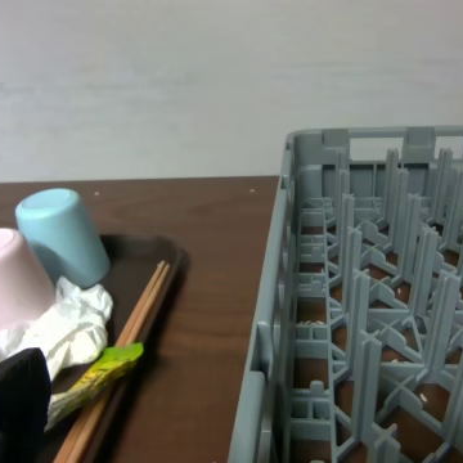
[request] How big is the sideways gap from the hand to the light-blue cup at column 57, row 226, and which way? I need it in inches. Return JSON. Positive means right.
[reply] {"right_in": -7.4}
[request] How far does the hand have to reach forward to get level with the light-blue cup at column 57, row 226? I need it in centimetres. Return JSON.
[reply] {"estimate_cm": 26.4}
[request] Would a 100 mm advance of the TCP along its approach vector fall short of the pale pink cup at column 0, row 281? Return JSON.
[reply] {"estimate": true}
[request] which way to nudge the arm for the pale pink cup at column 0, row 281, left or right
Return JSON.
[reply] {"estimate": "left"}
